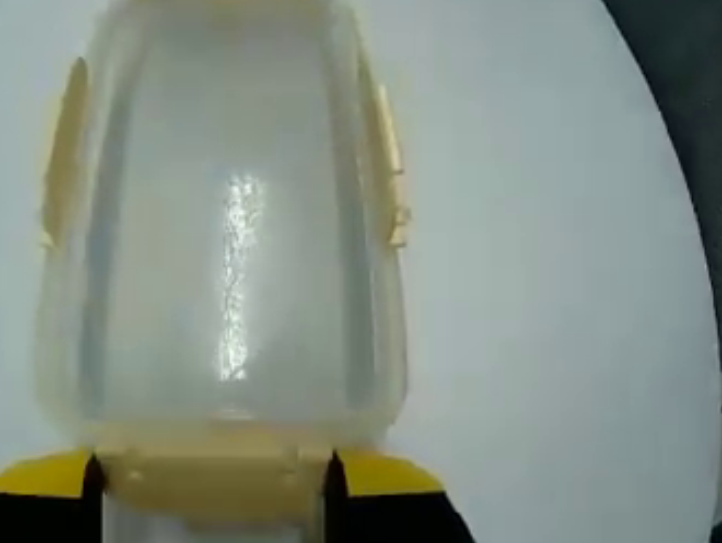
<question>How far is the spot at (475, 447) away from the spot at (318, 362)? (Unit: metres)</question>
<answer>It's about 0.074 m.</answer>
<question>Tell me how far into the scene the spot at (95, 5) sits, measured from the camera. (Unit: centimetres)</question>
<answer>Somewhere near 19.8 cm.</answer>
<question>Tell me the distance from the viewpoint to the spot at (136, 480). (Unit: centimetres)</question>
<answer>Looks like 10.2 cm.</answer>
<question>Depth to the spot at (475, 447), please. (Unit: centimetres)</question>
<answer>The camera is 17.2 cm from the spot at (475, 447).</answer>
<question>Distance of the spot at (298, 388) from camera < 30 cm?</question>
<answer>Yes</answer>
